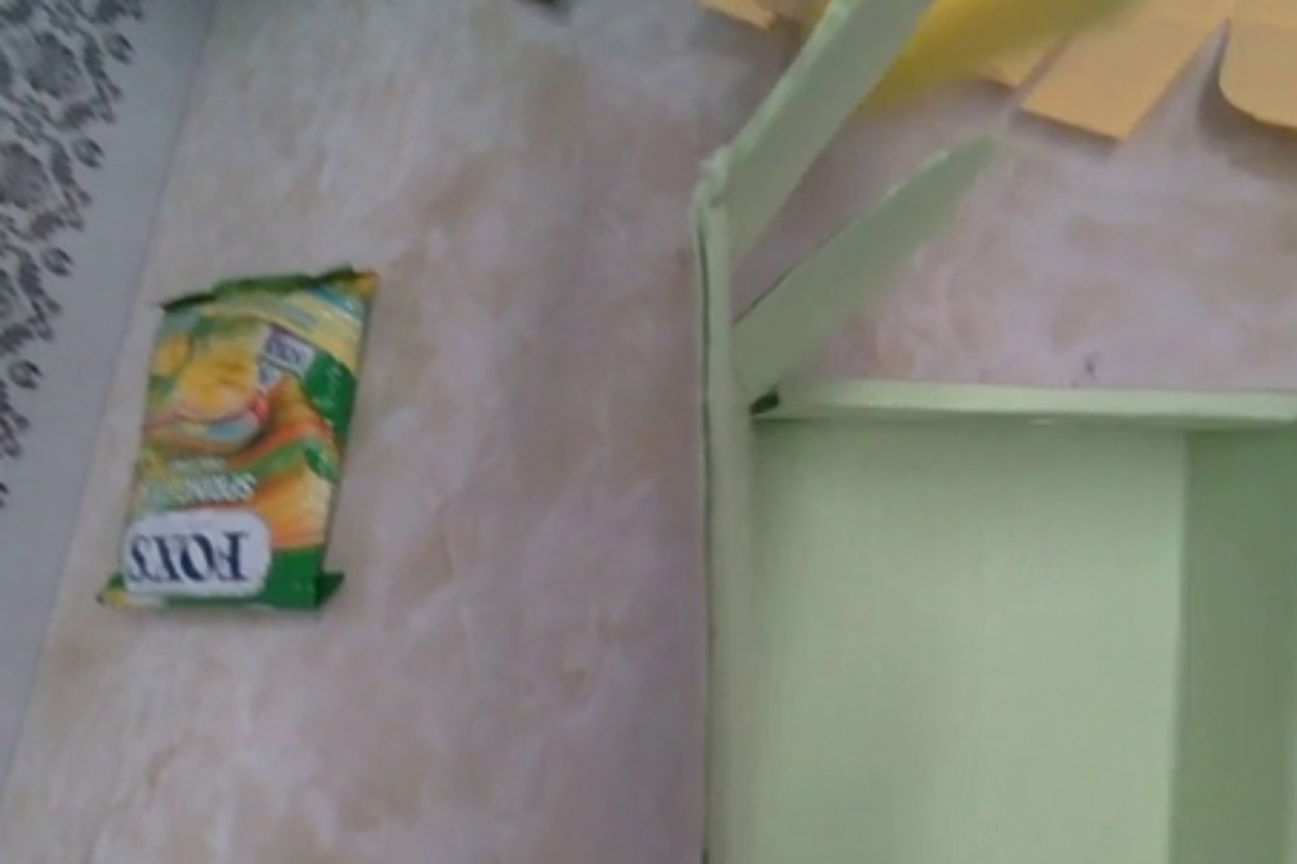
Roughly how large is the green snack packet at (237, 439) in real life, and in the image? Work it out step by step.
Real size ≈ 14.2 cm
Opposite edges: (218, 605), (257, 280)
Apparent size = √((257 - 218)² + (605 - 280)²) = 327 px
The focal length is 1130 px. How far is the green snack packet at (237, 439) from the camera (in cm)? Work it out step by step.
Distance from the camera = focal length × real size / apparent size = 1130 × 14.2 / 327 = 49.1 cm
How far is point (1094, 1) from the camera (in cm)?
12.3
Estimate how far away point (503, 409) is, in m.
0.429
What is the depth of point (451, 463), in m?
0.436
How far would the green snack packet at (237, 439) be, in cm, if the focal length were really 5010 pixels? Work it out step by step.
Distance from the camera = focal length × real size / apparent size = 5010 × 14.2 / 327 = 217.6 cm
